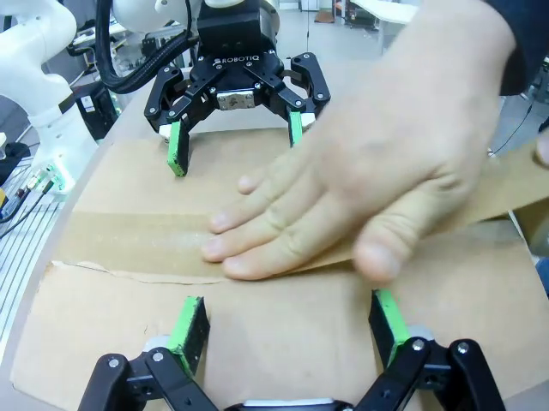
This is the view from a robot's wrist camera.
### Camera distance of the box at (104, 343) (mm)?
134

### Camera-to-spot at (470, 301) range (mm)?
140

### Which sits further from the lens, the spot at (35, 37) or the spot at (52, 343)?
spot at (35, 37)

